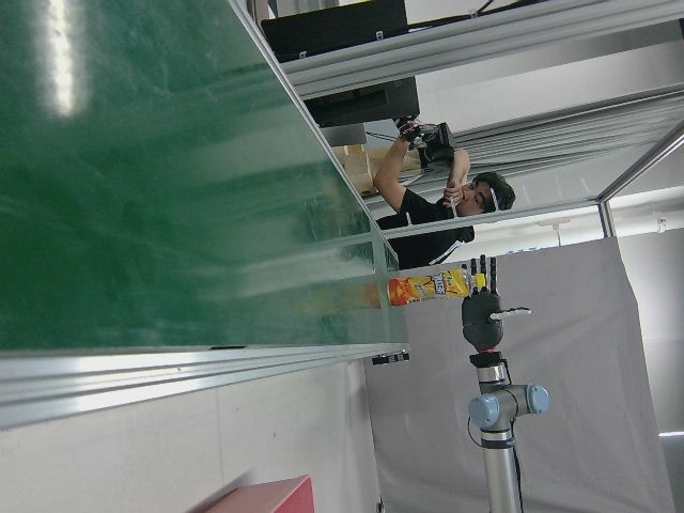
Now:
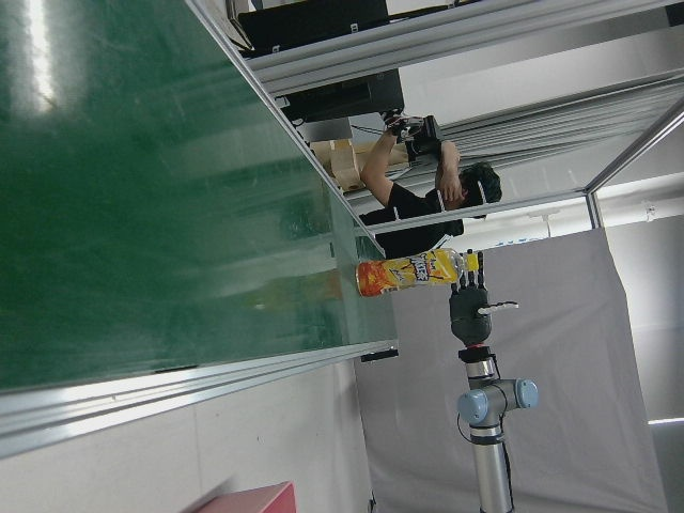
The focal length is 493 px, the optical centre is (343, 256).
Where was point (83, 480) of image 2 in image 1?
[115, 463]
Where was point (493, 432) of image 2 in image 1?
[504, 436]
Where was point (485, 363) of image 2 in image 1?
[496, 368]
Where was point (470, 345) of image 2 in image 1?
[482, 350]
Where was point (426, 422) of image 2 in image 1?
[436, 427]
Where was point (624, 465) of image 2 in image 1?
[634, 474]
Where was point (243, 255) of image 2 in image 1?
[276, 249]
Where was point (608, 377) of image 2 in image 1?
[619, 386]
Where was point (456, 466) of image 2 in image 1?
[465, 471]
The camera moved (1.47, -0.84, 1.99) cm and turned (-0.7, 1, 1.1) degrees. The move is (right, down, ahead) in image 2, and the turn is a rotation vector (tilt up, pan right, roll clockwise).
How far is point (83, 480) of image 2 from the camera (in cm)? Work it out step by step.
Match in image 1: (115, 463)
Lens distortion: small
Corrected for the turn = (115, 463) rotated by (0.7, -1, -1.1) degrees = (110, 462)
Shift in x = 110 - 83 = 27 px
Pixels from centre = 110 - 343 = -233 px
Depth = (focal length × move right - pixels from centre × move ahead) / shift = (493 × 1.47 - (-233) × 1.99) / 27 = (724.71 - (-463.67)) / 27 = 1188.38 / 27 = 44.0 cm
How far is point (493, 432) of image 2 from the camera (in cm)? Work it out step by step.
Match in image 1: (504, 436)
Lens distortion: small
Corrected for the turn = (504, 436) rotated by (0.7, -1, -1.1) degrees = (497, 425)
Shift in y = 425 - 432 = -7 px, too small to triangulate
Depth ≈ 118.0 cm
